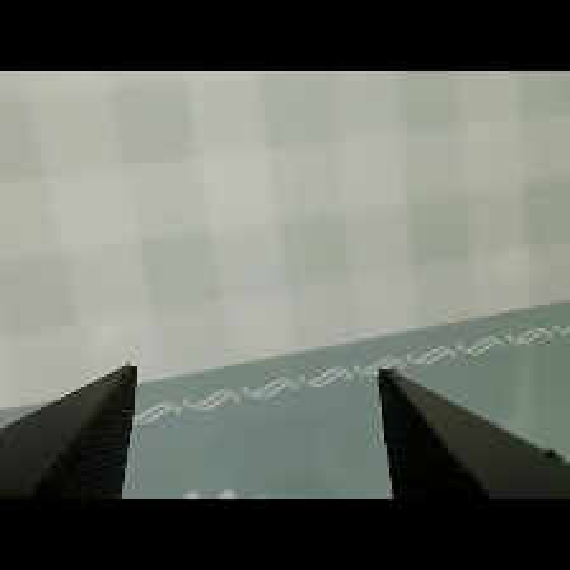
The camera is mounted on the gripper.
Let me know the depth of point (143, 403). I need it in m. 0.340 metres
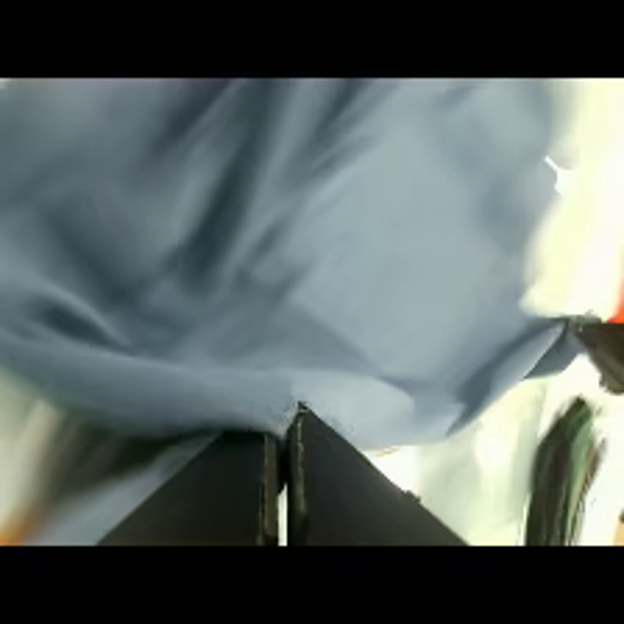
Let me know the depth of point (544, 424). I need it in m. 0.886 metres
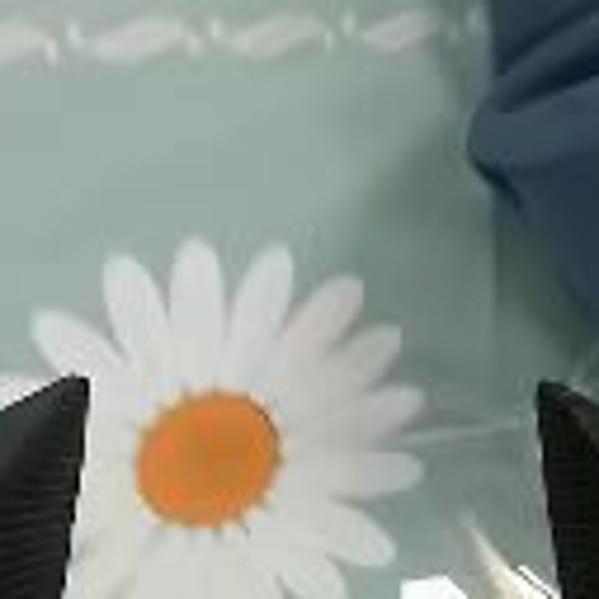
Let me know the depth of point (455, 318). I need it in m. 0.309 metres
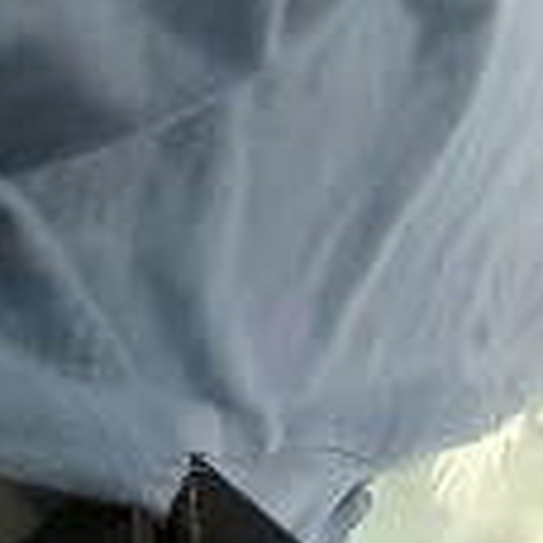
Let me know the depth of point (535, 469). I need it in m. 0.541 metres
